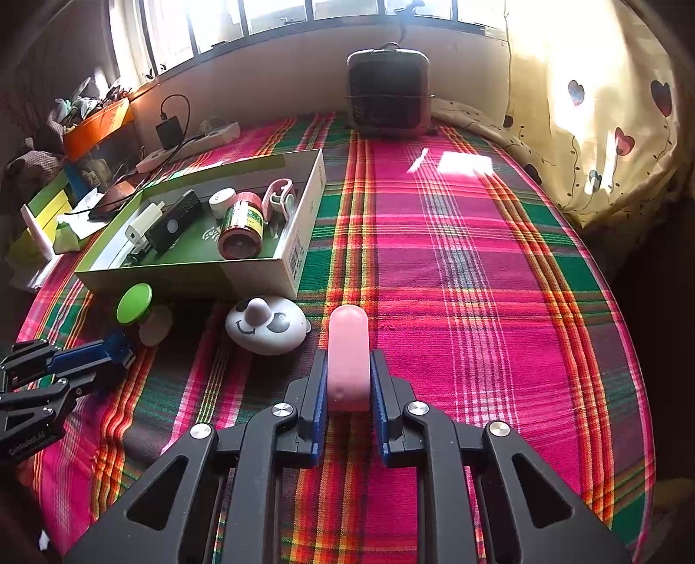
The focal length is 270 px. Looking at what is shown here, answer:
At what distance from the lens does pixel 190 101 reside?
1.430ft

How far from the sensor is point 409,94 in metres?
0.267

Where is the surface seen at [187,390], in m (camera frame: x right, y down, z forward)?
(-0.091, 0.057, 0.127)

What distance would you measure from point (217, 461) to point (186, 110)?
71.6 centimetres

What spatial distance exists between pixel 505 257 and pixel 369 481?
0.166 metres

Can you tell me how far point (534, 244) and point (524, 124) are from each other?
0.394m

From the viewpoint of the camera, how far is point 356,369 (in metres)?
0.105

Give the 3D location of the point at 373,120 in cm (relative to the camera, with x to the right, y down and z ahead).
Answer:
(3.8, -23.3, 31.0)

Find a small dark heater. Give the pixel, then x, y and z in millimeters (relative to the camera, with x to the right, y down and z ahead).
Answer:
(388, 93), at (56, -257, 274)

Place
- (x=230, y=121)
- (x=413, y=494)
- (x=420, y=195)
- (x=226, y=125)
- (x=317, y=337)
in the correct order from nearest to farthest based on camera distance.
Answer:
(x=413, y=494)
(x=317, y=337)
(x=420, y=195)
(x=226, y=125)
(x=230, y=121)

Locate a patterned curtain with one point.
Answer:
(608, 129)

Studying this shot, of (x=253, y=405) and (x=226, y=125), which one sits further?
(x=226, y=125)

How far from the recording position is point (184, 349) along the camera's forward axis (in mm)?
144

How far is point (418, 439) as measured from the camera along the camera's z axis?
0.227 feet

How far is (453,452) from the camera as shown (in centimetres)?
5.8

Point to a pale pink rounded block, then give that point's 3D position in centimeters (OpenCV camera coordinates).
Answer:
(348, 352), at (0.1, 2.6, 11.0)

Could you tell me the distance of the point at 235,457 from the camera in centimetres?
6.2

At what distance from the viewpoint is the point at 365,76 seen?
265 mm

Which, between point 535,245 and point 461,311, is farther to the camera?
point 535,245

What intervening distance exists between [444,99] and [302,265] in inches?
18.95
